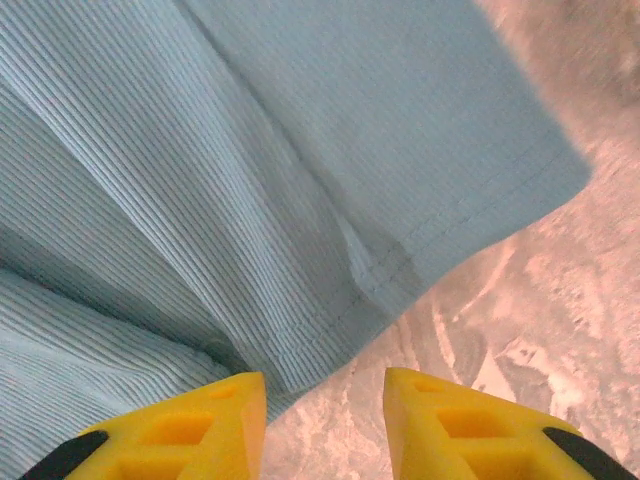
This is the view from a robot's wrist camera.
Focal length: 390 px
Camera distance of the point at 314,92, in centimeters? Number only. 9.8
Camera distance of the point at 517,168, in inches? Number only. 4.0
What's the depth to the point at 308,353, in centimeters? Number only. 10.8
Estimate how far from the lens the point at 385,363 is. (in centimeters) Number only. 13.0
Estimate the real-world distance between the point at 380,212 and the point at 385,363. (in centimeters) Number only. 5.4
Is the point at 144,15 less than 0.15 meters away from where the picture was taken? Yes.
